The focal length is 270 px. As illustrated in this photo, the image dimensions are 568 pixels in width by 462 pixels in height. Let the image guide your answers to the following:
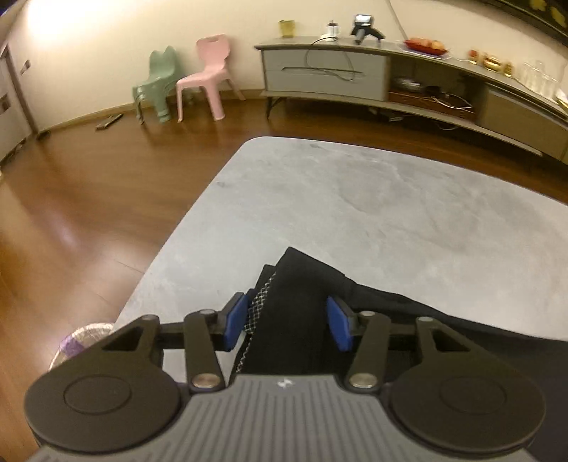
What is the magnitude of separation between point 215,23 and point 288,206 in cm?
180.1

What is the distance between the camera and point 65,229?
1.061 meters

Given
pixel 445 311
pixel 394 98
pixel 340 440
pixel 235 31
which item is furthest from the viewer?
pixel 235 31

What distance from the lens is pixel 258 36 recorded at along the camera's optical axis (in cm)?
128.5

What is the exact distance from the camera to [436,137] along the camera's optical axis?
1.143 metres

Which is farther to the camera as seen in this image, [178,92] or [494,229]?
[178,92]

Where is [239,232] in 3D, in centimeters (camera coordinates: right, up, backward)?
(-3.7, 0.7, -21.4)

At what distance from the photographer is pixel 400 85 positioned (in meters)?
1.060

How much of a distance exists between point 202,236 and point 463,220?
0.232 m

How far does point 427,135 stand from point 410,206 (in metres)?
1.247

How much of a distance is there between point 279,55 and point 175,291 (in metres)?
1.299

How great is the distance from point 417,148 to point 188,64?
1680mm

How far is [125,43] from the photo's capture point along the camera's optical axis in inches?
57.13

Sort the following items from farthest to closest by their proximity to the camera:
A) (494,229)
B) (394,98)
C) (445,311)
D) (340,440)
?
1. (394,98)
2. (494,229)
3. (445,311)
4. (340,440)

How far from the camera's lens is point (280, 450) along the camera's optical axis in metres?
0.041

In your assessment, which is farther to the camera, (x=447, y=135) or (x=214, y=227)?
(x=447, y=135)

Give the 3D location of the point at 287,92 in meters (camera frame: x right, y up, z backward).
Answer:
(0.010, 0.768, -1.219)

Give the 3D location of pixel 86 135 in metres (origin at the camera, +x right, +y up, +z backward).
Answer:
(-1.982, 1.047, -1.936)

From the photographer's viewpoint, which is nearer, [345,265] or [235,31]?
[345,265]

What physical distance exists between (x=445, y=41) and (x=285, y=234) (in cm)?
153.7

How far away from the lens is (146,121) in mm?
1758

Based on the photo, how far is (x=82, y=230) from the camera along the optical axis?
3.409 feet

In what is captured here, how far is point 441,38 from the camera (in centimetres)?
91.1
